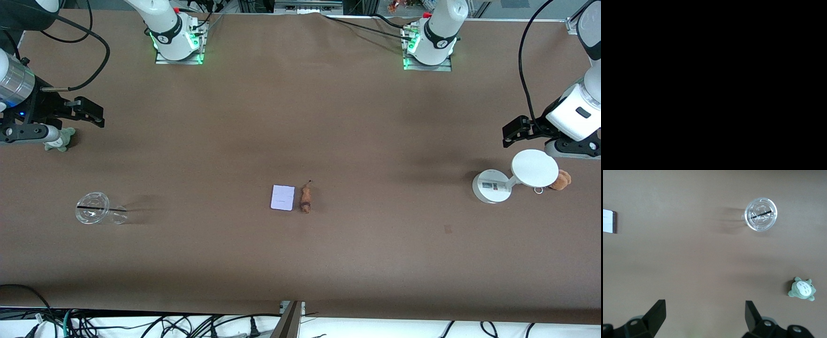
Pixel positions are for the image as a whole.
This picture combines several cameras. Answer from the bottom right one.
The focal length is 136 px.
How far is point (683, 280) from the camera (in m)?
0.592
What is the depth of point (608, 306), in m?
0.611
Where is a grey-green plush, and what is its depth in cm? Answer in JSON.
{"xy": [801, 289], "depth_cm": 54.3}
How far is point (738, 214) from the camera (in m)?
0.540
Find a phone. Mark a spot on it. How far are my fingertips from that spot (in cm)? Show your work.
Where the fingertips would meet: pixel (706, 303), depth ≈ 16.4 cm
Phone: pixel (609, 221), depth ≈ 52.0 cm
Ahead = object depth − fingertip depth = 52.0 − 16.4 = 35.6 cm
Right of the fingertips ≈ -40.3 cm
Down from the fingertips ≈ -18.9 cm
Total distance = √(ahead² + right² + down²) = √(35.6² + (-40.3)² + (-18.9)²) = 57.0 cm
